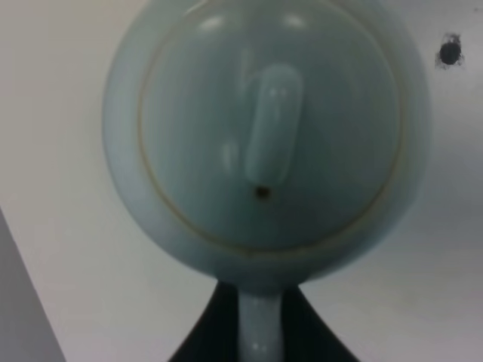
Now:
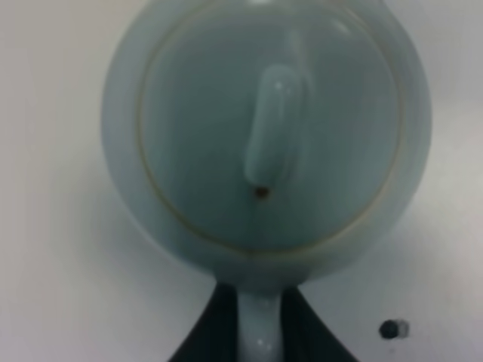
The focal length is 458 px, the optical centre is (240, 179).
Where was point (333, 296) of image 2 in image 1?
[421, 242]
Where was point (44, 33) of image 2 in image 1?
[53, 66]
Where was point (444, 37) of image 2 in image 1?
out of view
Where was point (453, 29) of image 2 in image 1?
out of view
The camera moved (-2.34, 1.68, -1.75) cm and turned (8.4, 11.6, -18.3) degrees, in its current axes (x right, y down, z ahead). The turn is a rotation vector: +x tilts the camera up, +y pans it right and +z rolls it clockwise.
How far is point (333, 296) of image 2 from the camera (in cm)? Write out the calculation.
In image 1: (421, 242)
Lens distortion: small
With the camera's turn undone = (421, 242) rotated by (-8.4, -11.6, 18.3) degrees = (288, 345)
Parallax in y = 345 - 296 = 49 px
Pixels from centre = 345 - 179 = 166 px
Depth = (focal length * move down - pixels from centre * move ahead) / parallax = (458 * 1.68 - 166 * (-1.75)) / 49 = (769.44 - (-290.5)) / 49 = 1059.94 / 49 = 21.6 cm
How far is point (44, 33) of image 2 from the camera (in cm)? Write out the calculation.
In image 1: (53, 66)
Lens distortion: small
With the camera's turn undone = (53, 66) rotated by (-8.4, -11.6, 18.3) degrees = (-16, 56)
Parallax in x = -16 - 44 = -60 px
Pixels from centre = -16 - 240 = -256 px
Depth = (focal length * move right - pixels from centre * move ahead) / parallax = (458 * (-2.34) - (-256) * (-1.75)) / (-60) = (-1071.72 - 448) / (-60) = -1519.72 / (-60) = 25.3 cm
